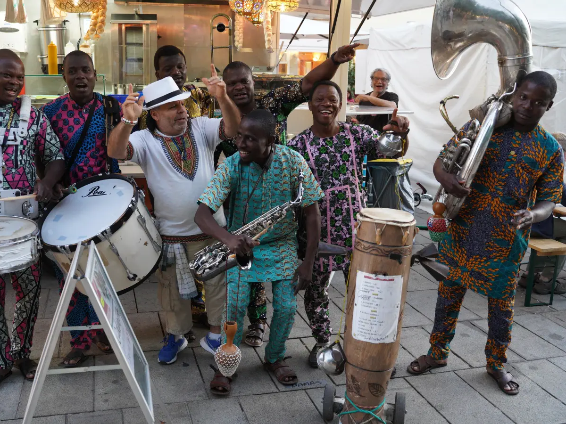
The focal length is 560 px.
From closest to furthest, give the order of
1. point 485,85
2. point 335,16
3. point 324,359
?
point 324,359 < point 335,16 < point 485,85

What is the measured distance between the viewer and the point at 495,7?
354 centimetres

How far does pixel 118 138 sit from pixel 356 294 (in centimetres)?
173

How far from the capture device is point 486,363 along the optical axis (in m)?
4.07

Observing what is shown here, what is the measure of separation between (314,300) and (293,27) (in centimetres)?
906

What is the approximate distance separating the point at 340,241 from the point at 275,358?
0.89 m

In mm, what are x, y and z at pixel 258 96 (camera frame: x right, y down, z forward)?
(-185, -854, 4145)

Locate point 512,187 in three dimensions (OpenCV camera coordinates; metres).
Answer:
(1.40, -0.15, 3.52)

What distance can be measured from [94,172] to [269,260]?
4.43 feet

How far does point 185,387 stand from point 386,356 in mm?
1464

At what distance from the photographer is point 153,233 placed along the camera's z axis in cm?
353

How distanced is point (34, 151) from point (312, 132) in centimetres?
182

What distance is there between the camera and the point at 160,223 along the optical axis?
376 cm

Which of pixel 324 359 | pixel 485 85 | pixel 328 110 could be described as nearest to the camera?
pixel 324 359

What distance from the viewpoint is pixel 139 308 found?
16.0 feet

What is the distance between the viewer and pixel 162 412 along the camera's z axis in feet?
10.7

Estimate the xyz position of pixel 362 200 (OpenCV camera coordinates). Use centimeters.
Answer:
(53, -8, 384)

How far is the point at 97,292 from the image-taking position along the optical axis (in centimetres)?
263

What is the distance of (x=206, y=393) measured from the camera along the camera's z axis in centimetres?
355

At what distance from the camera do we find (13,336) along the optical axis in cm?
361

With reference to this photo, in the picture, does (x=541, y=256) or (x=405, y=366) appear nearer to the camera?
(x=405, y=366)

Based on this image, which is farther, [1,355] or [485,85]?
[485,85]

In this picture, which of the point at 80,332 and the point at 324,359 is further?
the point at 80,332
